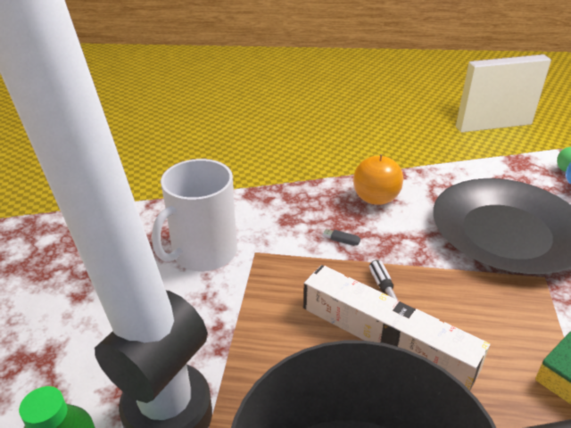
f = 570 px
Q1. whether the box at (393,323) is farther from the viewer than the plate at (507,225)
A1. nope

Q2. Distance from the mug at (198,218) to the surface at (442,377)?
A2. about 331 mm

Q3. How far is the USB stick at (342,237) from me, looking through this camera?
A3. about 753 mm

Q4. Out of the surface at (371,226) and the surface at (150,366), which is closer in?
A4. the surface at (150,366)

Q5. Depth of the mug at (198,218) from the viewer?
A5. about 663 mm

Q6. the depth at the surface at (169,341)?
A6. about 462 mm

